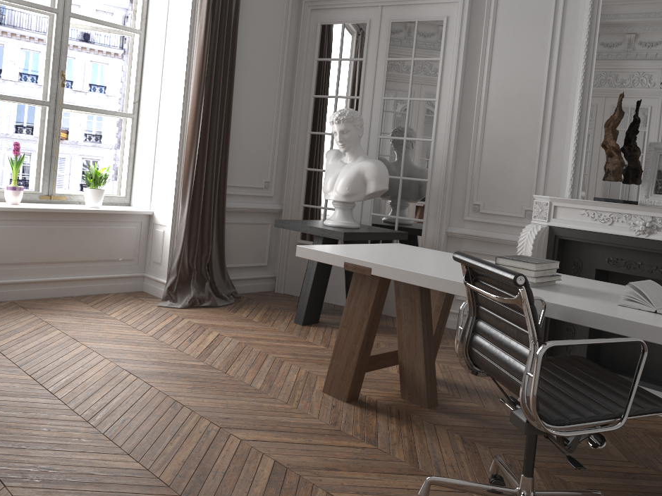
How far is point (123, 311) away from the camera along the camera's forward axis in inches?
181

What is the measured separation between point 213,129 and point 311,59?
1204 millimetres

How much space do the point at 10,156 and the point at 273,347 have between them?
5.08 metres

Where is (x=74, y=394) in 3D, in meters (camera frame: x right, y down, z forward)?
(-1.21, 0.69, 2.99)

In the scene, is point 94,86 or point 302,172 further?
point 94,86

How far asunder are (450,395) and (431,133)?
2.34m

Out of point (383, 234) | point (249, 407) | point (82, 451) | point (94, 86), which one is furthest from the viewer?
point (94, 86)

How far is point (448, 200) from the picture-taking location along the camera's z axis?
501cm

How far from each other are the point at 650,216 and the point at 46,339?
375 cm

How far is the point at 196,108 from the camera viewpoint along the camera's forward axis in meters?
4.90

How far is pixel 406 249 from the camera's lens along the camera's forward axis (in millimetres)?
3733

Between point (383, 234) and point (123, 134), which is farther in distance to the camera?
point (123, 134)

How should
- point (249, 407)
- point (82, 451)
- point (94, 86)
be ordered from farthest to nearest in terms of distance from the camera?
point (94, 86), point (249, 407), point (82, 451)

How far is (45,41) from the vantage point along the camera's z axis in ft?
24.2

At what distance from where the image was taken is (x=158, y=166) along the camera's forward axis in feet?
17.0

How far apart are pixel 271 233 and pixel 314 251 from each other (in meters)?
2.60

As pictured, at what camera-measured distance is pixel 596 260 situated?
4.22 meters

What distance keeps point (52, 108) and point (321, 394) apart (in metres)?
3.23

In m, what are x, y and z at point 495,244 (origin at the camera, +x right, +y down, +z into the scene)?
(1.29, -0.03, 4.94)

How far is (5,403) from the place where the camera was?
2820 millimetres

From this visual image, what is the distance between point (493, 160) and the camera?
4.90 m

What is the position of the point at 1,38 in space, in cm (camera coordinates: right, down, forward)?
(-386, -245, 706)

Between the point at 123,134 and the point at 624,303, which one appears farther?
the point at 123,134
